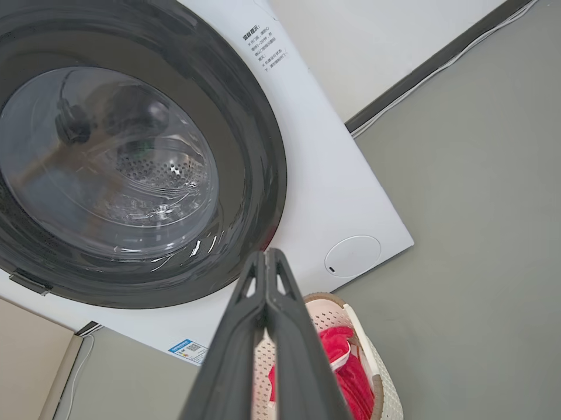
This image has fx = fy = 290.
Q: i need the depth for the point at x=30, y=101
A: 363 mm
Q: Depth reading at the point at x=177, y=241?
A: 535 mm
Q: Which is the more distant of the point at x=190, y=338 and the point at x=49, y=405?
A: the point at x=49, y=405
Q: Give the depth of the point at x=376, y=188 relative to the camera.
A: 539 mm
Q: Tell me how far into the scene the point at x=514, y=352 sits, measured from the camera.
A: 399 mm
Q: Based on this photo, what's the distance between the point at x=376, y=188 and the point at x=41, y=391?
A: 1656 mm
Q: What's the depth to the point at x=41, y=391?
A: 1158 mm
